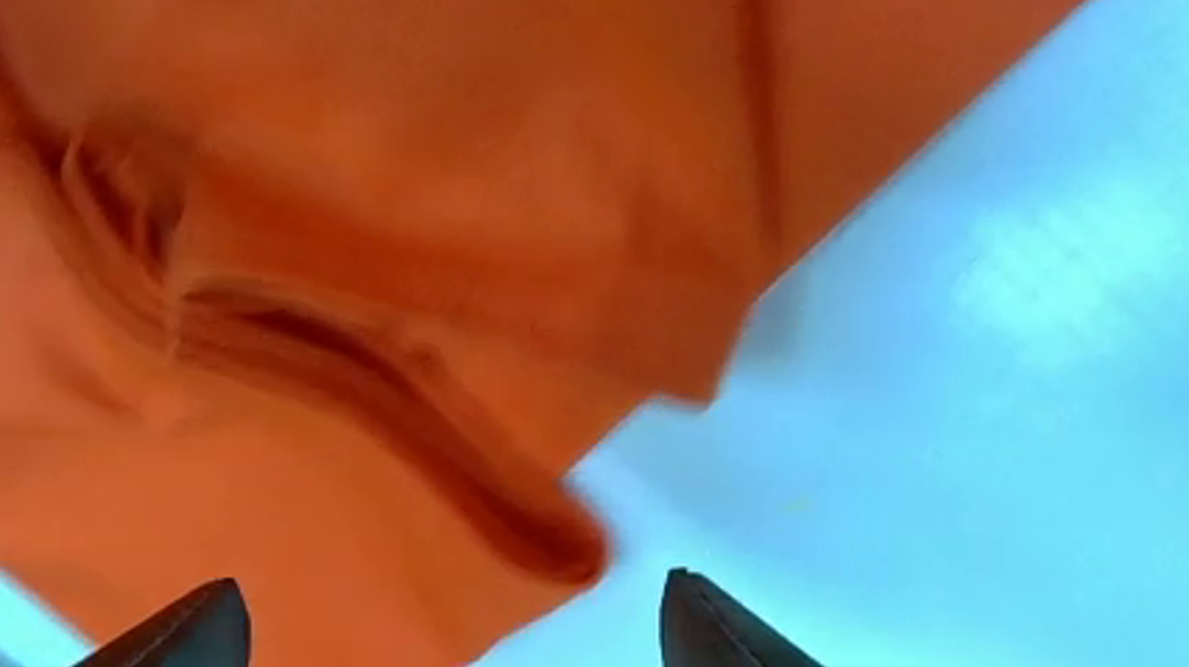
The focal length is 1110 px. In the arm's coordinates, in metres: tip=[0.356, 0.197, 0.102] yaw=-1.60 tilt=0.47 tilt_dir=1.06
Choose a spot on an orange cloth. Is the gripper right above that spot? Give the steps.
Orange cloth: pixel (216, 171)
Spot straight below the gripper: (590, 386)
Error right in the image ≈ -0.074 m
Error up in the image ≈ 0.025 m
Image right, in the arm's axes = (cos(yaw), sin(yaw)) = (cos(-1.60), sin(-1.60)) = (-0.029, -1.000)
Image up, in the arm's axes = (-sin(yaw), cos(yaw)) = (1.000, -0.029)
Move = error right × image right + error up × image up = -0.074 × (-0.029, -1.000) + 0.025 × (1.000, -0.029) = (0.027, 0.073) m
Goal = tip + move = (0.356, 0.197) + (0.027, 0.073) = (0.383, 0.270) m
Length of the move = √(0.027² + 0.073²) = 0.078 m
Lined up (within 0.02 m)? 0.078 ≥ 0.02, so no
